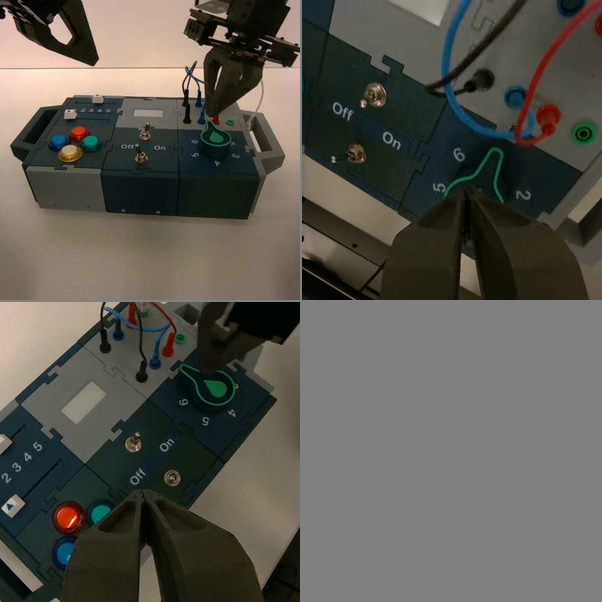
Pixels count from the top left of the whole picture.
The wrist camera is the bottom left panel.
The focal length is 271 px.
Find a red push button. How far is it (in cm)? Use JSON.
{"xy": [69, 516], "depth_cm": 25.7}
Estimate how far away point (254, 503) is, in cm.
35.6
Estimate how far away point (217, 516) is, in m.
0.350
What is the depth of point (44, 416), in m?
0.289
